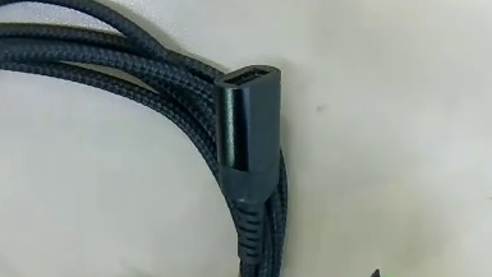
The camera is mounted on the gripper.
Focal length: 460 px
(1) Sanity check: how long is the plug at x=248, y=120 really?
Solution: 3.3 cm
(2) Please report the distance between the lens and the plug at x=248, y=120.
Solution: 10.3 cm
